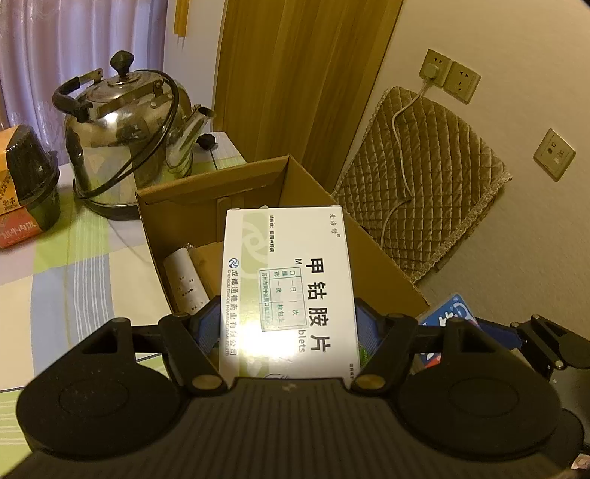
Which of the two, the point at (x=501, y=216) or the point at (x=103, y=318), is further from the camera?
the point at (x=501, y=216)

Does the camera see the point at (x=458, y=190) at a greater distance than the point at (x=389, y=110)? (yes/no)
no

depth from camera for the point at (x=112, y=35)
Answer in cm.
78.3 cm

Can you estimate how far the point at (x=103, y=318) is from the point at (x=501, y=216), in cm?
82.2 cm

